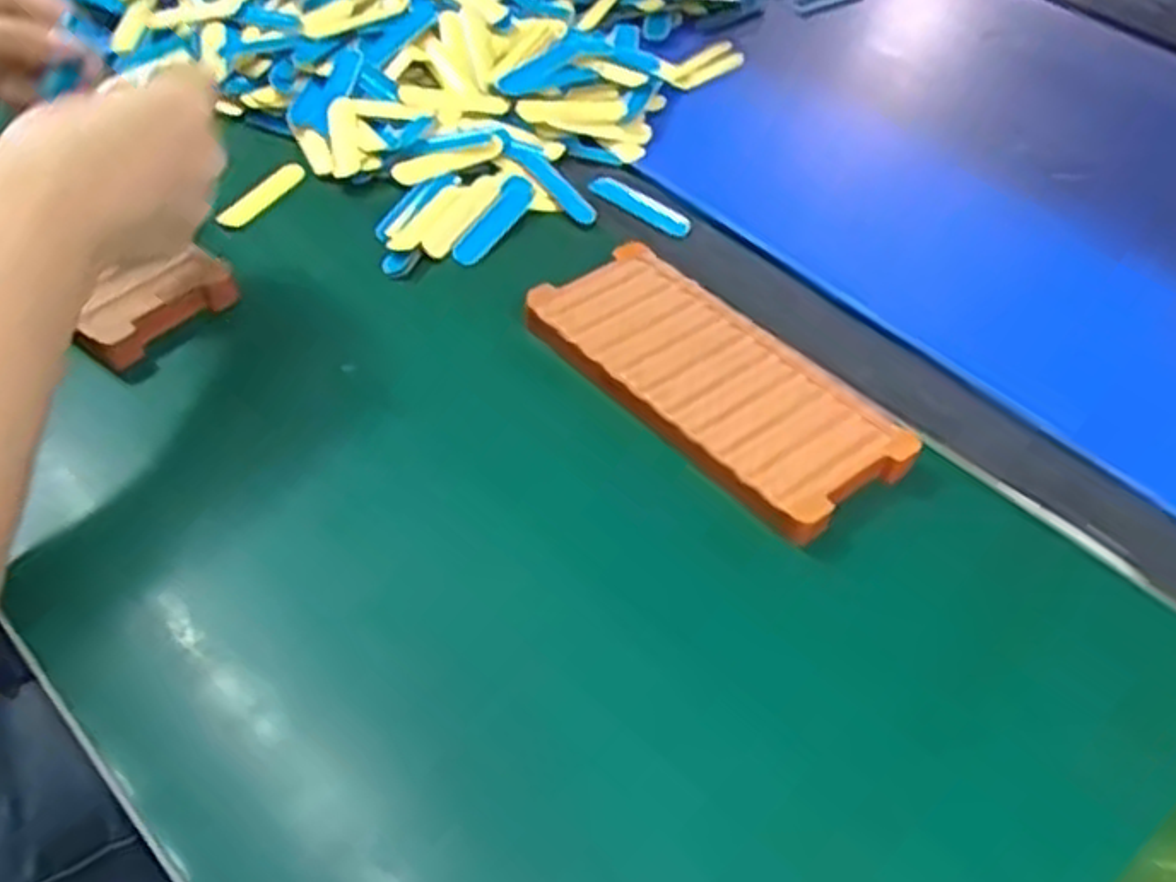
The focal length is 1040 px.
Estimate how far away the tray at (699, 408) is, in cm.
45.2
